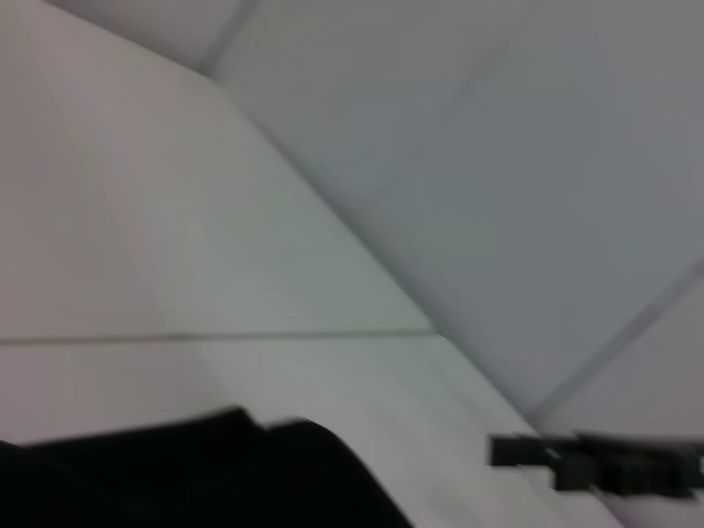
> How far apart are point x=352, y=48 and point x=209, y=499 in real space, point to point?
approx. 82.0 centimeters
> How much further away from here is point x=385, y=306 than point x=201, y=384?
approx. 35.2 centimeters
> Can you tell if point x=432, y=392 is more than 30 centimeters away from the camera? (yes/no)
yes
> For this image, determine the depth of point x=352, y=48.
approx. 103.3 centimeters
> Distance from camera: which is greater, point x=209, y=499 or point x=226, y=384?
point x=226, y=384
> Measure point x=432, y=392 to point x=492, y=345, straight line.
approx. 23.2 centimeters
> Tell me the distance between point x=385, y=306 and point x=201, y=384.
approx. 38.2 centimeters
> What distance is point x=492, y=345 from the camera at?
approx. 90.2 centimeters
